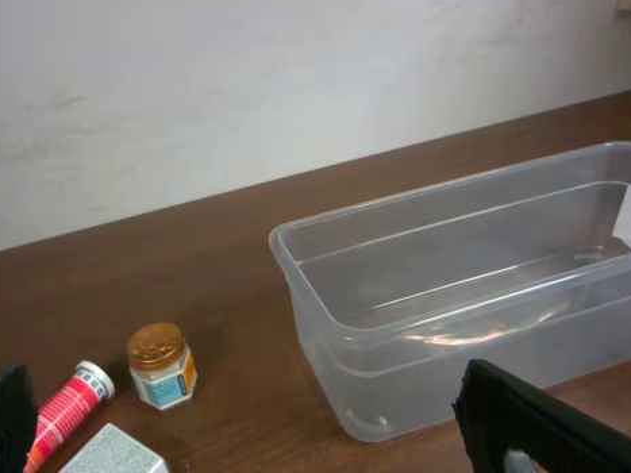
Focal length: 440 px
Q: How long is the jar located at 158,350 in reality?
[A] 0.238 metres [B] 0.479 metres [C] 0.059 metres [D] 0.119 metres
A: [C]
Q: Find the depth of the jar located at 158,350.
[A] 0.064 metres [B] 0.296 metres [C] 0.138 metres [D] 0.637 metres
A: [B]
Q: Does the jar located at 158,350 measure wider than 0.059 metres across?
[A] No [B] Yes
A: [A]
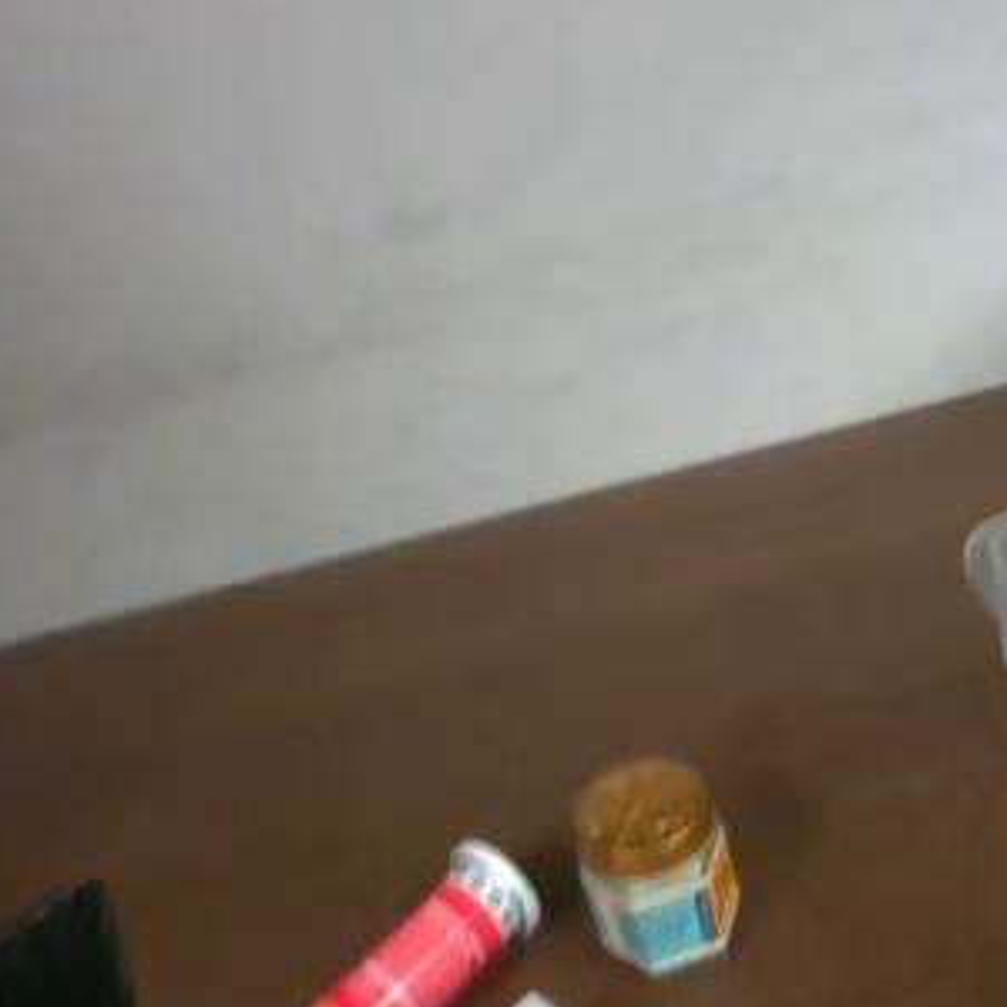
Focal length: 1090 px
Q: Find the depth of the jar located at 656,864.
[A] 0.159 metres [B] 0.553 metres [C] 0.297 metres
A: [C]
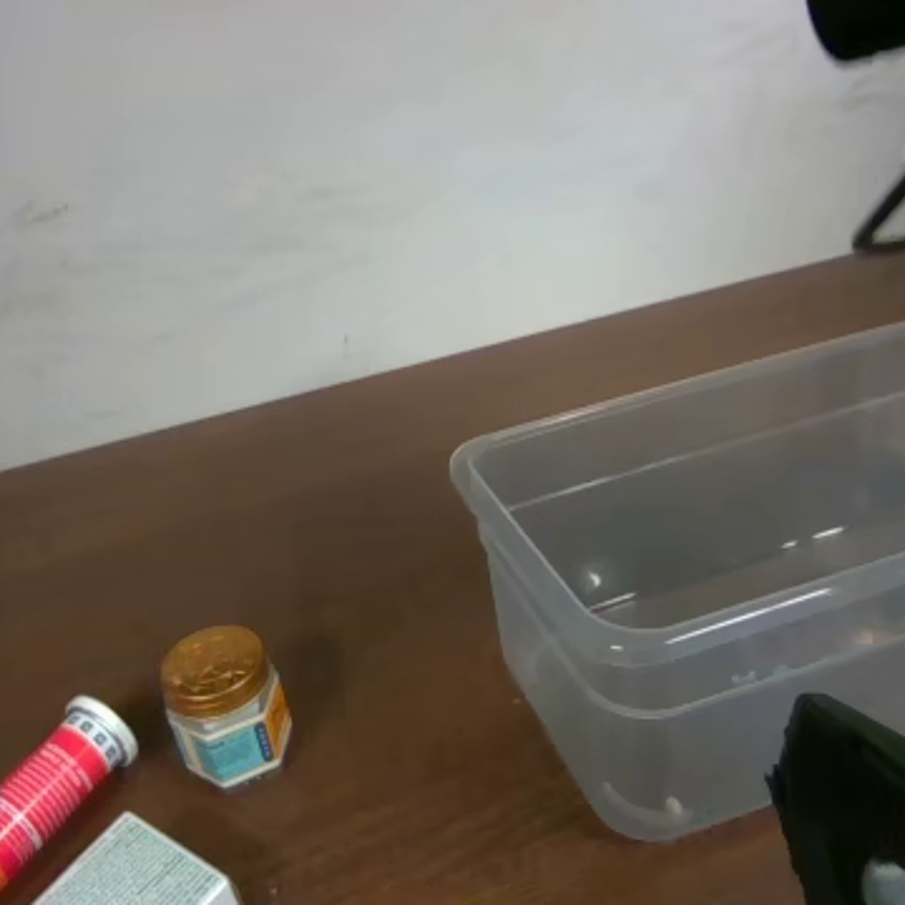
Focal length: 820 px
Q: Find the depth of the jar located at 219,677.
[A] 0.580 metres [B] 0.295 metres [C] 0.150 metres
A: [B]
